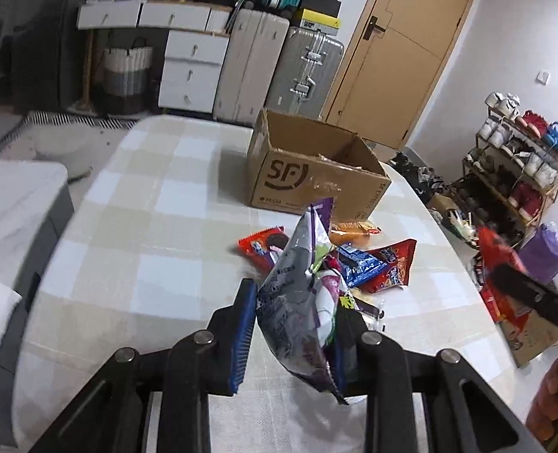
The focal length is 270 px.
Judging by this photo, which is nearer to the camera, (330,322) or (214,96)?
(330,322)

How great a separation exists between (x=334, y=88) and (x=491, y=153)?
1345 mm

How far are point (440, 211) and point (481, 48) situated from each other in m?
1.674

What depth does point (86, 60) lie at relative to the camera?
3.610ft

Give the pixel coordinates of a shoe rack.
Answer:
[515, 159]

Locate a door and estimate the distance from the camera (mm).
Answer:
[403,43], 1664 mm

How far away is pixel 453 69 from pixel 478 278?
200.0 centimetres

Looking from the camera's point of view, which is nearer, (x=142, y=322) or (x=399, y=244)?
(x=142, y=322)

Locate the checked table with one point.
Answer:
[144, 228]

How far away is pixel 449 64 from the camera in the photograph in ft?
5.820

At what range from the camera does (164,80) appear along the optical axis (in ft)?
4.235

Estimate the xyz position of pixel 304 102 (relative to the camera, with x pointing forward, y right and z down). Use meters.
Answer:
(1.494, 0.151, -0.755)

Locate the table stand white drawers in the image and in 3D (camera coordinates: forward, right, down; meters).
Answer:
[192, 65], at (1.258, -0.505, -0.915)

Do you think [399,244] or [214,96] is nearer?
[399,244]

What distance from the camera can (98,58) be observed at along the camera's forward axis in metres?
1.166

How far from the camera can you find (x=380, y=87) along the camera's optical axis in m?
1.963

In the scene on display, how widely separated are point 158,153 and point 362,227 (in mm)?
373

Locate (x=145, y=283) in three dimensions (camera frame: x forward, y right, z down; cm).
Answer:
(26.1, -14.6, 6.3)

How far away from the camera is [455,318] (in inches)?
13.84

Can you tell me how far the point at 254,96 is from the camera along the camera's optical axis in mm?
1448

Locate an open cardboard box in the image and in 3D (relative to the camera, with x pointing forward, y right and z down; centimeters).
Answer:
(313, 172), at (36.4, 4.7, -7.5)

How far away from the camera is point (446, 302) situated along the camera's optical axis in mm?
373
